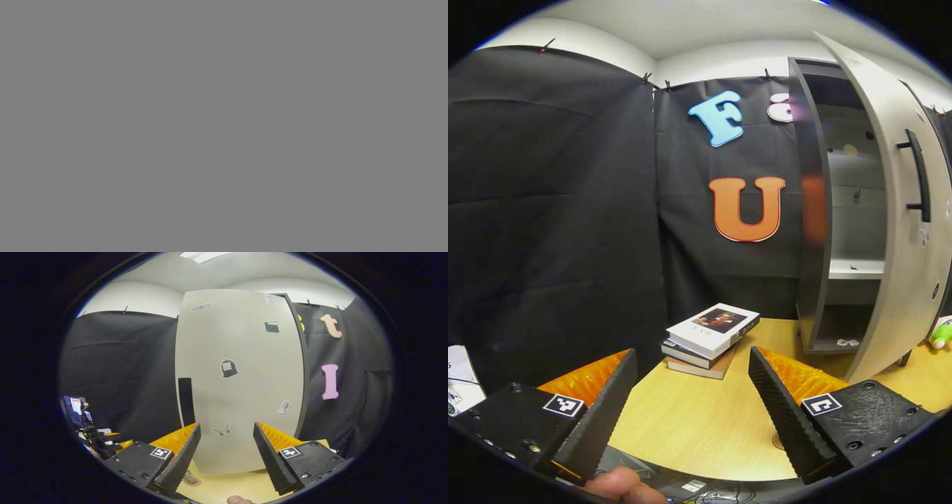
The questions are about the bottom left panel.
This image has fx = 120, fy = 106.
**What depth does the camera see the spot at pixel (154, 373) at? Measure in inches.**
~30.8 in

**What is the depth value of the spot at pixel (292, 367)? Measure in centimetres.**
~23.1 cm

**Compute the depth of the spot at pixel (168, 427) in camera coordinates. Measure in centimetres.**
~81.3 cm

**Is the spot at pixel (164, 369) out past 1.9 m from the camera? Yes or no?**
No

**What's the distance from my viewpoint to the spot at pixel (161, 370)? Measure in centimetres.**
~82.3 cm

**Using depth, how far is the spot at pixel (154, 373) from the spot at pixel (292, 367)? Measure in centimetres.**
~93.1 cm

